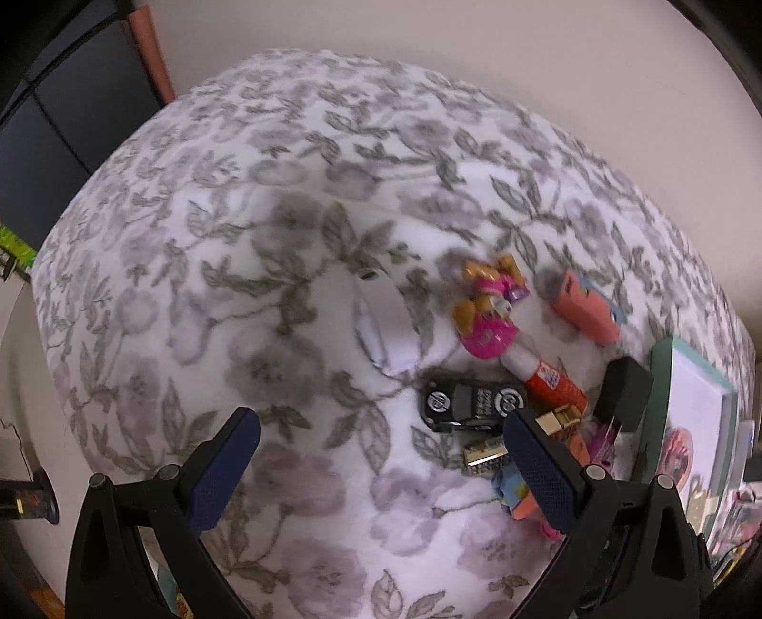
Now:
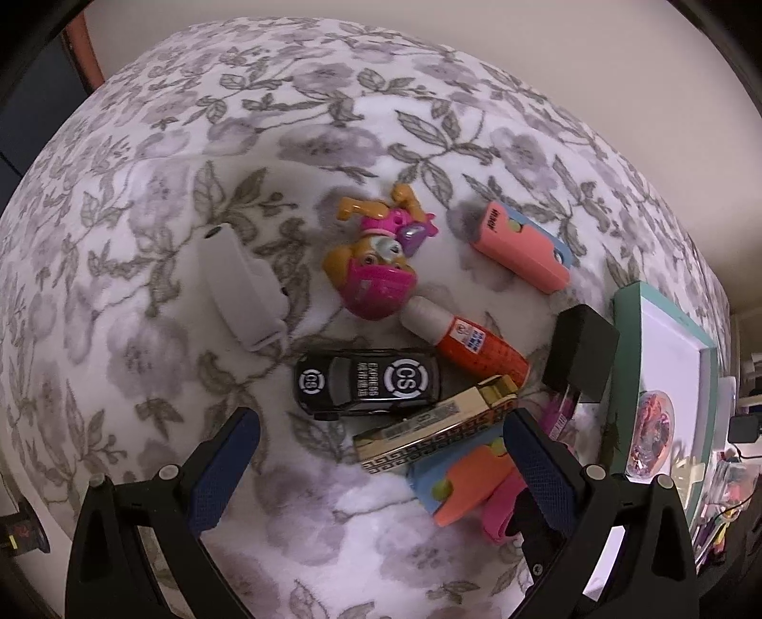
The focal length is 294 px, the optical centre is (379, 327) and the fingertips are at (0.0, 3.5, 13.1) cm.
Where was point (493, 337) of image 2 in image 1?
[564, 378]
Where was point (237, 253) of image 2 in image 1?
[398, 298]
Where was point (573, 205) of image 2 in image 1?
[625, 270]
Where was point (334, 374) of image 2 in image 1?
[457, 397]
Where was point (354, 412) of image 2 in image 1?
[466, 427]
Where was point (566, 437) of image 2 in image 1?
[607, 459]
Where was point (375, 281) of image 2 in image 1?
[493, 331]
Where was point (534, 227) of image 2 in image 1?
[596, 292]
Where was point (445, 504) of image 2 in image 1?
[521, 503]
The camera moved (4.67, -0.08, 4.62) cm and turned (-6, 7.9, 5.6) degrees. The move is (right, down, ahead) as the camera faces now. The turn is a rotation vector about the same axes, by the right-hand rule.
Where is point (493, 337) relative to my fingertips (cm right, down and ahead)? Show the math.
Same point in image 1: (564, 378)
Lens distortion: too large to triangulate
Depth ≈ 14.7 cm
Right of the camera ≈ 6.0 cm
Down from the camera ≈ 0.6 cm
Offset = (right, down, depth) − fingertips = (6.0, 0.6, 14.7) − (0.0, 3.5, 13.1) = (6.0, -2.9, 1.6) cm
Between the fingers? no
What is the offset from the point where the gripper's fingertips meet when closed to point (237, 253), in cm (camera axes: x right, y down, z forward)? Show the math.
Same point in image 1: (398, 298)
Lens distortion: too large to triangulate
Depth ≈ 11.2 cm
Right of the camera ≈ -6.1 cm
Down from the camera ≈ -3.2 cm
Offset = (right, down, depth) − fingertips = (-6.1, -3.2, 11.2) − (0.0, 3.5, 13.1) = (-6.1, -6.7, -1.9) cm
Between the fingers? no
